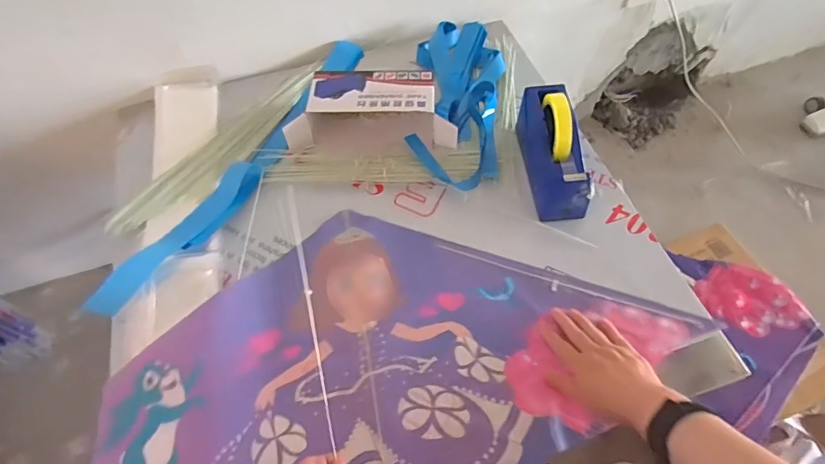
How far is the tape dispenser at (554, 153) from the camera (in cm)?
73.5
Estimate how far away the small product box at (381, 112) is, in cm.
82.7
